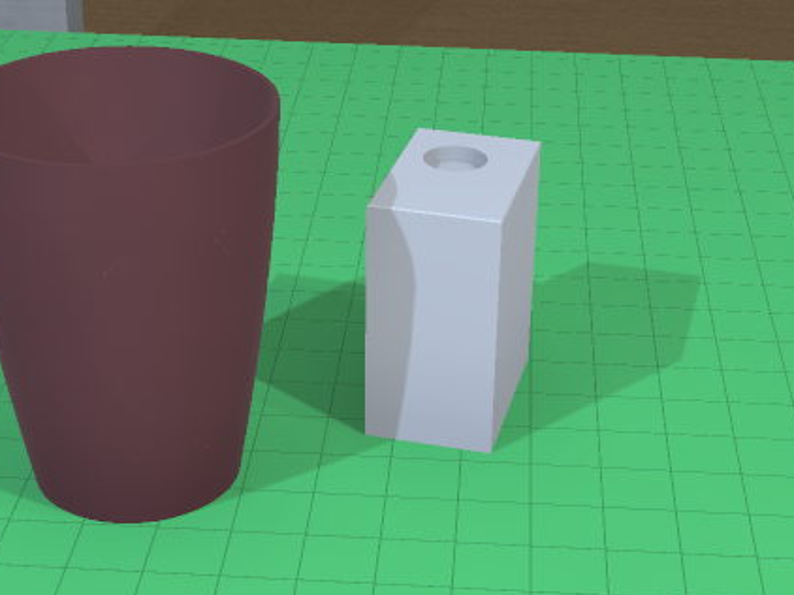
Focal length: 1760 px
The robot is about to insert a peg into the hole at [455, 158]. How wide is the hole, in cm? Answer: 2.0 cm
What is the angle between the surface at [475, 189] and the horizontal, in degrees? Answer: 0°
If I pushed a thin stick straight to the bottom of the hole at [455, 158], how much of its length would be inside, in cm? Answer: 0.6 cm
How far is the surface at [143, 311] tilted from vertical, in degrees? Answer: 6°
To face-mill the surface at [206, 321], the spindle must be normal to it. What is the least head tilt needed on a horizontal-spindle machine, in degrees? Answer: 7°
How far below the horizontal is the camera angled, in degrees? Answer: 28°
